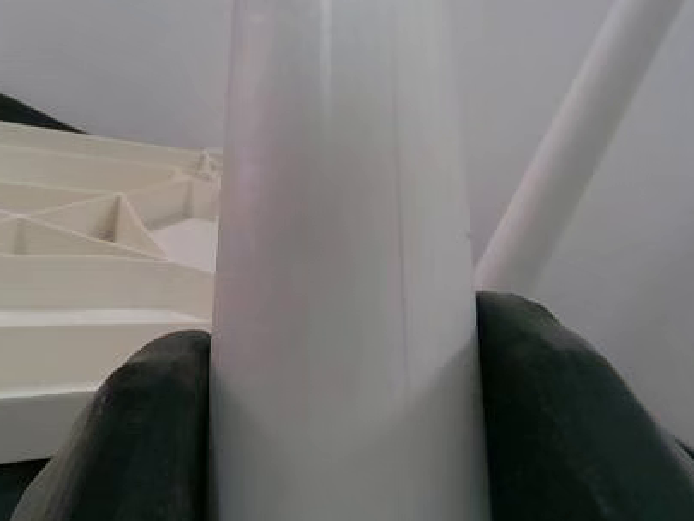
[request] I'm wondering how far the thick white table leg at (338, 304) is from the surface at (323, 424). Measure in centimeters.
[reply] Just about 1.3 centimeters.
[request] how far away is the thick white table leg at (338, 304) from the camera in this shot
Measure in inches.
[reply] Roughly 3.1 inches.
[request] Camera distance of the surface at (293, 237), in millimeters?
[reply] About 81 millimeters from the camera.
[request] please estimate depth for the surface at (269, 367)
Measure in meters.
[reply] Depth: 0.077 meters.
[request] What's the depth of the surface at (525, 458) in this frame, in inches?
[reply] Looks like 2.8 inches.
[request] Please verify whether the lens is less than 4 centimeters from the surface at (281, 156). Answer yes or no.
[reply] No
